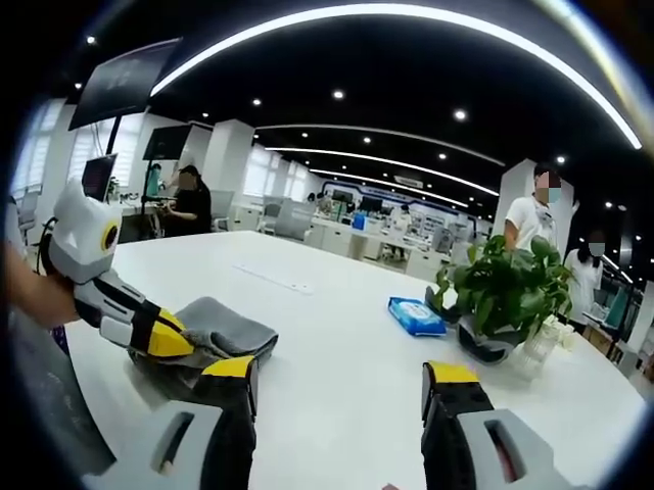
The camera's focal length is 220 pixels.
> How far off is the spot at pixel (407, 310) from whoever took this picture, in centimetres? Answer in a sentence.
Measured from the camera, the spot at pixel (407, 310) is 54.0 centimetres away.
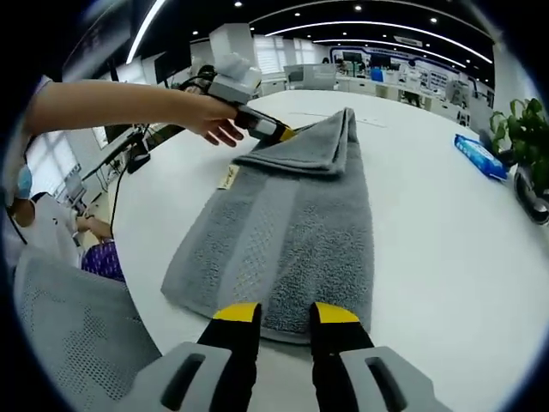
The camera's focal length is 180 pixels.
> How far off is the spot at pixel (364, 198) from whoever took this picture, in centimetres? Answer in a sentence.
Measured from the camera, the spot at pixel (364, 198) is 17.3 centimetres away.
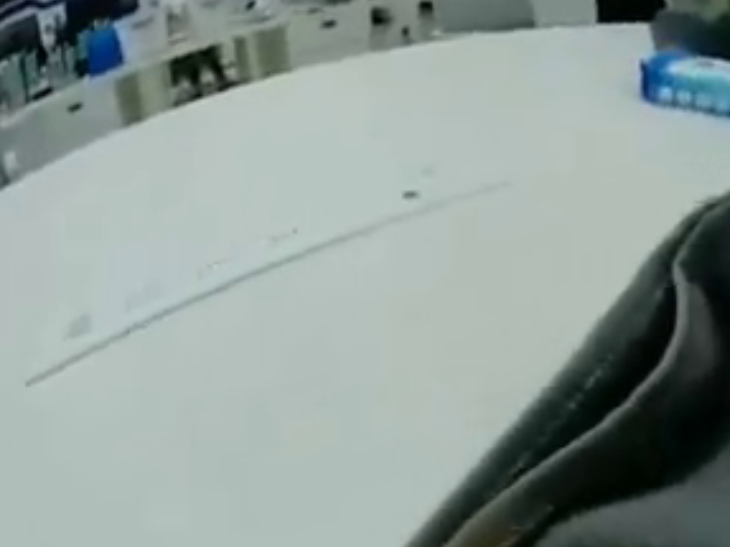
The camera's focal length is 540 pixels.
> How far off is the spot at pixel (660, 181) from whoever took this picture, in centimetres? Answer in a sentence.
Measured from the camera, the spot at pixel (660, 181) is 27.9 centimetres away.
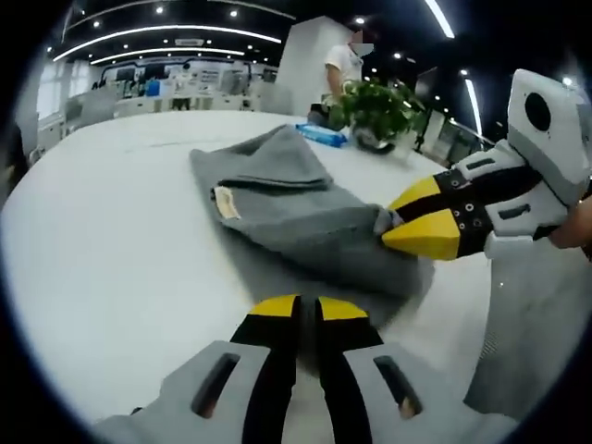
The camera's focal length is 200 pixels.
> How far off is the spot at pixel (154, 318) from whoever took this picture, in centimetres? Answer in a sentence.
Measured from the camera, the spot at pixel (154, 318) is 8.3 centimetres away.
